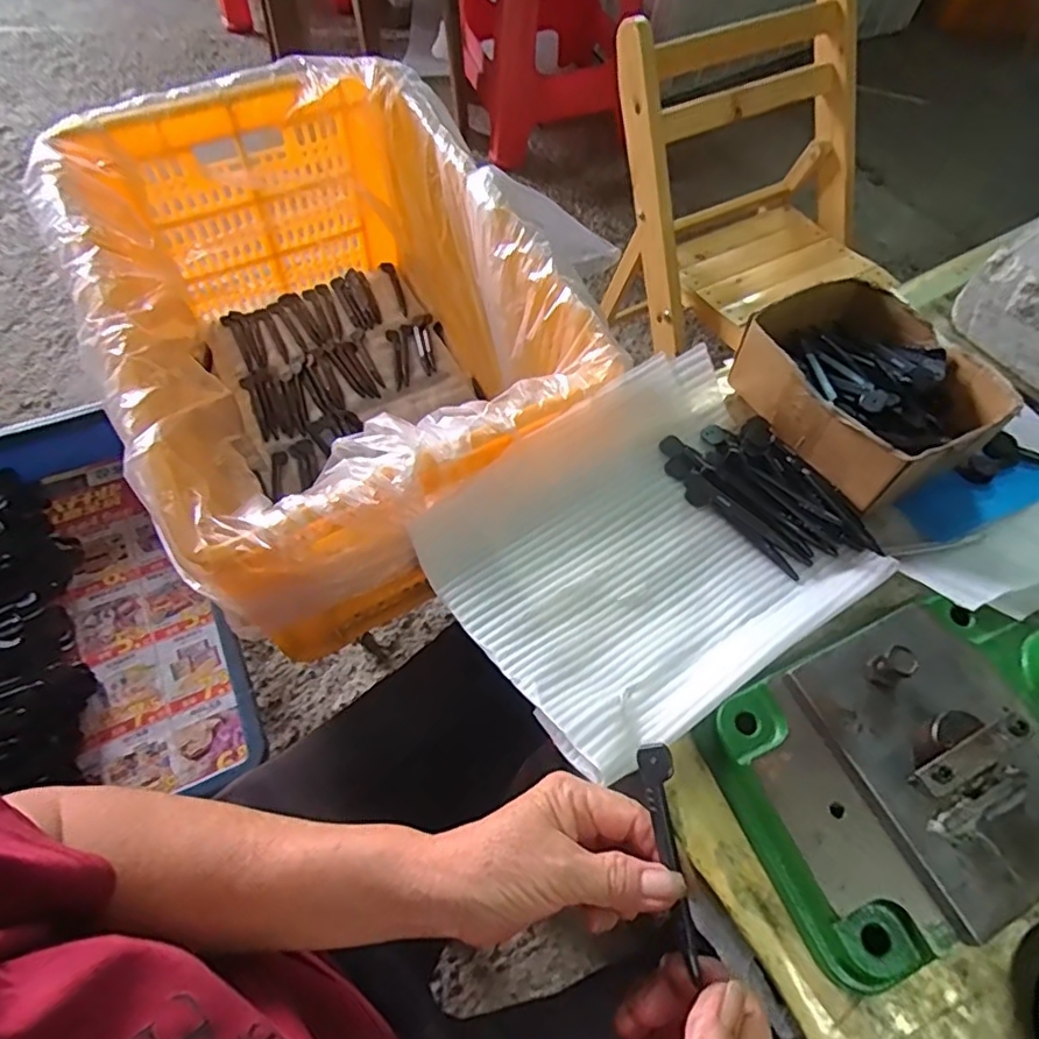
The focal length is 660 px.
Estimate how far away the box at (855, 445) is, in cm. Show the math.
Endpoints: (774, 304), (955, 466)
Actual size ≈ 18.4 cm
Size in the image = √((955 - 774)² + (466 - 304)²) = 243 px
Depth = focal length × actual size / size in the image = 660 × 18.4 / 243 = 50.0 cm
